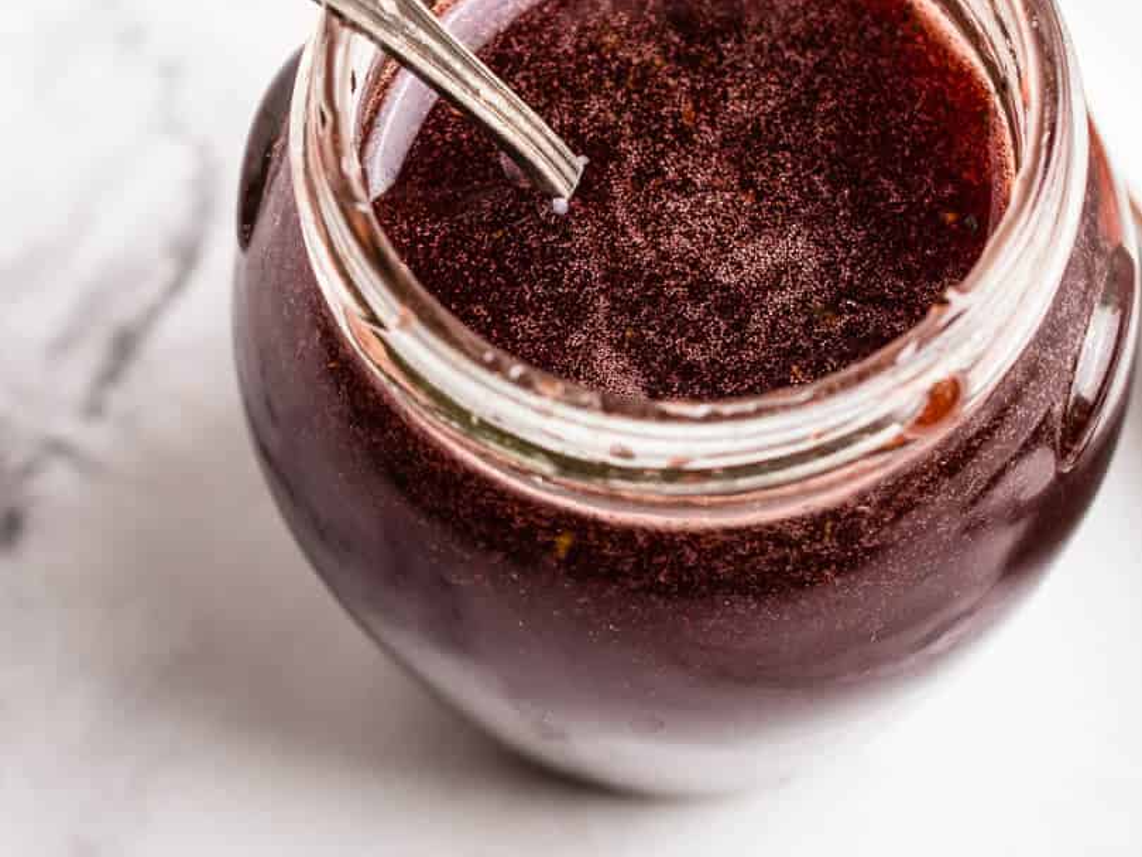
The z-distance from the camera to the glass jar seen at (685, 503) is 30.4 cm.
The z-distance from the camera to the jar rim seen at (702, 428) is 29.4 cm.
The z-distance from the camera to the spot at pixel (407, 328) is 29.9 cm.
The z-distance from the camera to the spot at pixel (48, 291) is 40.7 cm.
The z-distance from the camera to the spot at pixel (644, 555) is 30.9 cm.
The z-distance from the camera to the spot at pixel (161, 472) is 39.8 cm.
